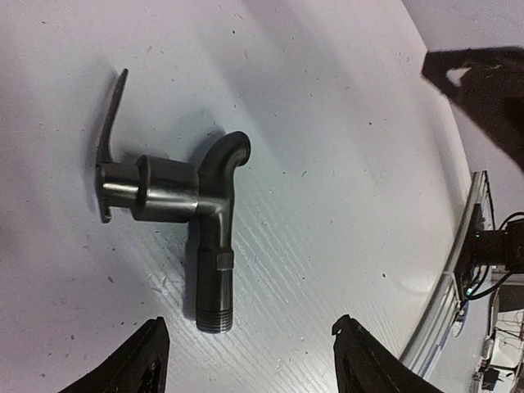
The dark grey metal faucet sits 7cm from the gripper's fingertips.
